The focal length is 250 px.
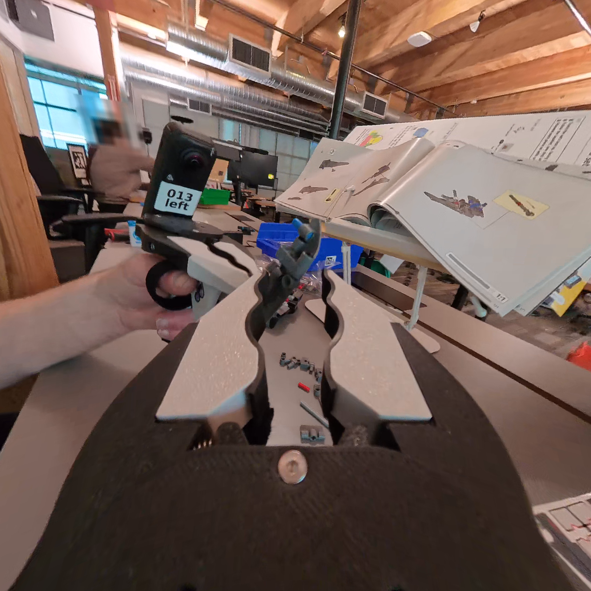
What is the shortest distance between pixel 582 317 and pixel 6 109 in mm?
4638

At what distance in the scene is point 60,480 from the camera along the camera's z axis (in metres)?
0.187

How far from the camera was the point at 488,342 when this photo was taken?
47.4 centimetres

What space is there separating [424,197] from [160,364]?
364mm

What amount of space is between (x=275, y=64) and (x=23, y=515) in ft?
18.211

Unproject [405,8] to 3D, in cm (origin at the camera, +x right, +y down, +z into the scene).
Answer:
(152.3, -396.3, 342.3)

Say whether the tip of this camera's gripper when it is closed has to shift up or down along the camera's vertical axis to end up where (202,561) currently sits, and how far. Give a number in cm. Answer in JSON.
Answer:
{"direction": "down", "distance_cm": 5.6}

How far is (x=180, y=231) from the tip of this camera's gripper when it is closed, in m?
0.128

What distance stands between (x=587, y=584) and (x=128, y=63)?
288.38 inches

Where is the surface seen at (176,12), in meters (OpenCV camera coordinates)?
(-1.807, -4.292, 3.756)

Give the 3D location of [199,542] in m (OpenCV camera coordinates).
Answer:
(-0.016, 0.040, 0.040)

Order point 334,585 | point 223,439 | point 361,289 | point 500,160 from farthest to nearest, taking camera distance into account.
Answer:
point 361,289
point 500,160
point 223,439
point 334,585

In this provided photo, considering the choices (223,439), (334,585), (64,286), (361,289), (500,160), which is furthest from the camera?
(361,289)

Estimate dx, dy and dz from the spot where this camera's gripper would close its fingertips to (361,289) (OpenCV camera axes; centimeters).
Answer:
(17.5, 0.0, 50.5)

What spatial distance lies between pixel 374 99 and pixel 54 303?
20.905 ft

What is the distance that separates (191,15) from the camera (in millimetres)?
3856

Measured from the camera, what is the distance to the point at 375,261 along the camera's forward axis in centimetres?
291.0

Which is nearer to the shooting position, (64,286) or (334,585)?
(334,585)

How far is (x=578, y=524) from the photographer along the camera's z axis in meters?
0.201

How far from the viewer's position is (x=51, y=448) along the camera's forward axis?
0.676 ft

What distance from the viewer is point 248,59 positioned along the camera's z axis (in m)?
3.820

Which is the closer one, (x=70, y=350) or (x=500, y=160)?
(x=70, y=350)

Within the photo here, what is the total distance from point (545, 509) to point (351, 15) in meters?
1.473

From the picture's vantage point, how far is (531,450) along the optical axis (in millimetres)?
265

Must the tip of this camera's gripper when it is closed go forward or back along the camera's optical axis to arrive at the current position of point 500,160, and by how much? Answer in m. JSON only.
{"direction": "forward", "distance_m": 0.198}

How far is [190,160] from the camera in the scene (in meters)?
0.222

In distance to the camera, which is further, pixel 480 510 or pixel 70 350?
pixel 70 350
